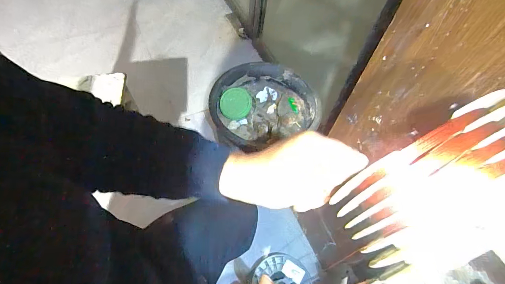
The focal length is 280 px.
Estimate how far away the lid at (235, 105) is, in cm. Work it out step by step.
Opposite edges: (219, 103), (252, 103)
Real size ≈ 10.3 cm
Apparent size = 252 − 219 = 33 px
Depth = focal length × real size / apparent size = 280 × 10.3 / 33 = 87.4 cm
